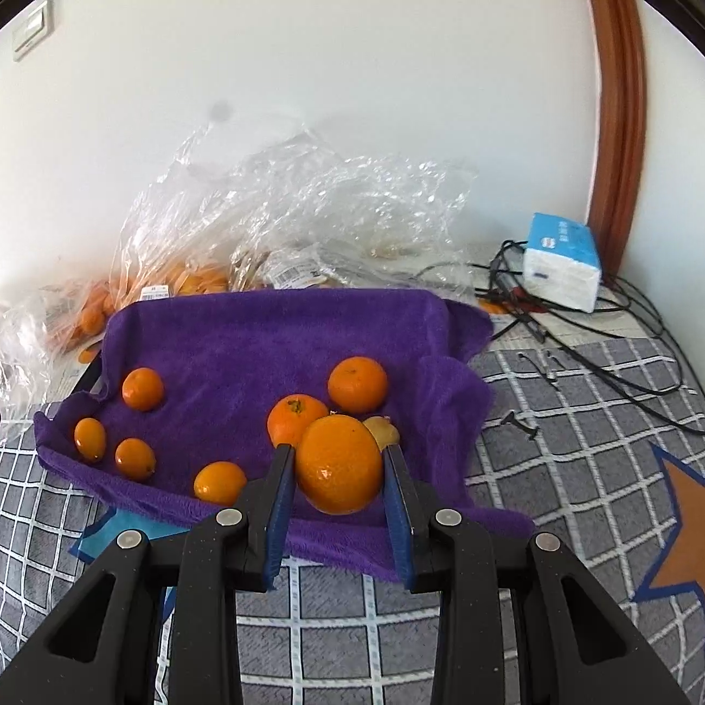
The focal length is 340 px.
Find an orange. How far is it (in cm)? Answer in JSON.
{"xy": [339, 463], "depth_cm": 10.5}
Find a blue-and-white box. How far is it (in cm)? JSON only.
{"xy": [562, 273], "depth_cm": 28.0}
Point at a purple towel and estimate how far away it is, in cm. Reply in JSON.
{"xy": [228, 356], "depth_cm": 29.6}
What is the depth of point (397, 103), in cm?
29.6
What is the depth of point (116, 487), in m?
0.18
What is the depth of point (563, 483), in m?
0.17
